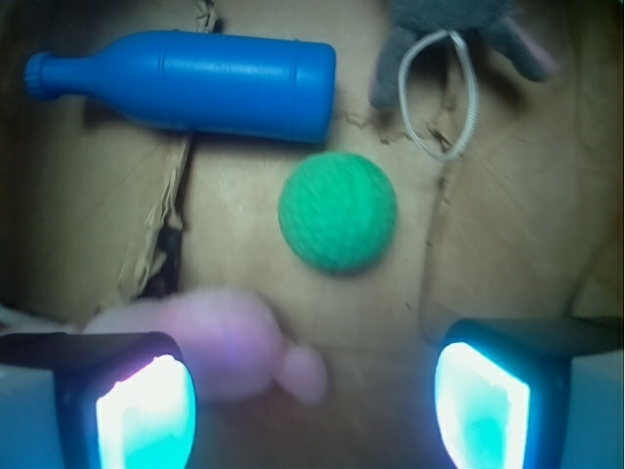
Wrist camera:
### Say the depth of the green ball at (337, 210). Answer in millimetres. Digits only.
103

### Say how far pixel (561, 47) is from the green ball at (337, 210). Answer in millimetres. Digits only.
136

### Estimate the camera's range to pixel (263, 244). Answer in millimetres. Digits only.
133

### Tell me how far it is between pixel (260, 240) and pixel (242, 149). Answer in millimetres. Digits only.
40

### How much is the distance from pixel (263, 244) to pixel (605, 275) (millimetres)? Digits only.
147

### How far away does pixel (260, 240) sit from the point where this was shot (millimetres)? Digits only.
134

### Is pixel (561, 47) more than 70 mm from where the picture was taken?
Yes

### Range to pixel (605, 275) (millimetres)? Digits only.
125

